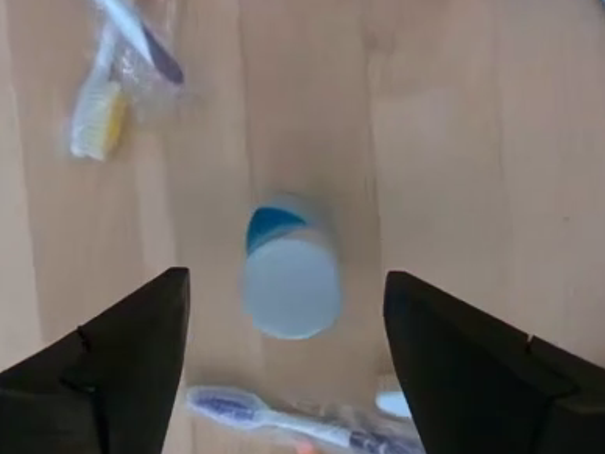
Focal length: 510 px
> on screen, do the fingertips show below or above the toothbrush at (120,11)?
Below.
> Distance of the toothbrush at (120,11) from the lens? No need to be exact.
180 mm.
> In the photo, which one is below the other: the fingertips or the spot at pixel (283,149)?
The fingertips.
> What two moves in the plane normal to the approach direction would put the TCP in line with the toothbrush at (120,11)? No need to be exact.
Left: 53 mm; up: 58 mm.
